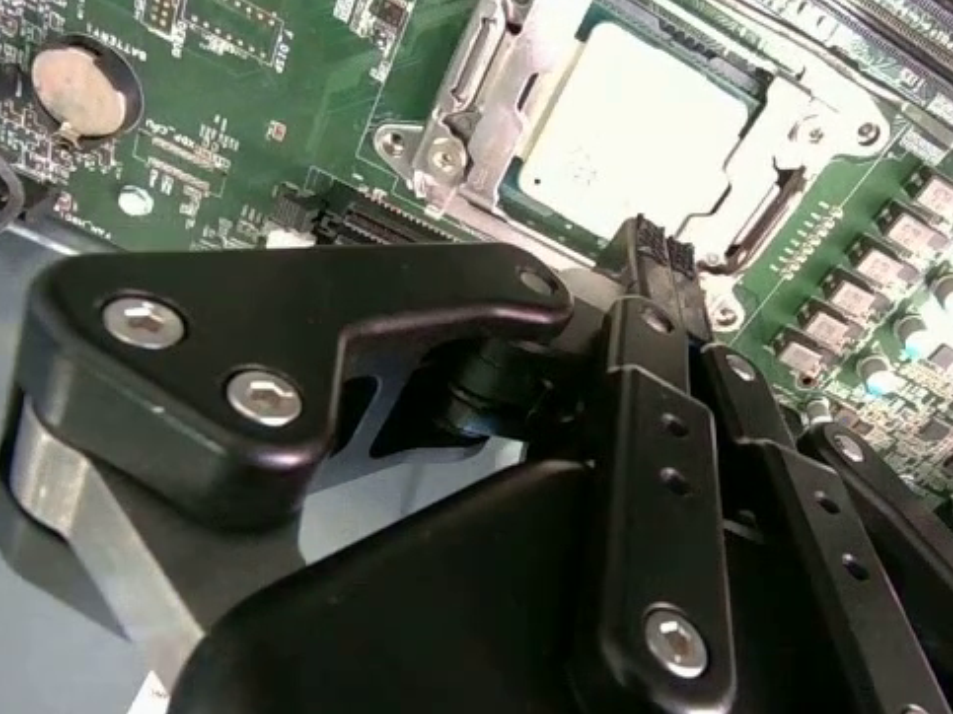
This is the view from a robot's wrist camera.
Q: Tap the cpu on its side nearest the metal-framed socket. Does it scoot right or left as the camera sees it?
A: right
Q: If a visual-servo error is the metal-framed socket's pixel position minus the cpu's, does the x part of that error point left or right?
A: left
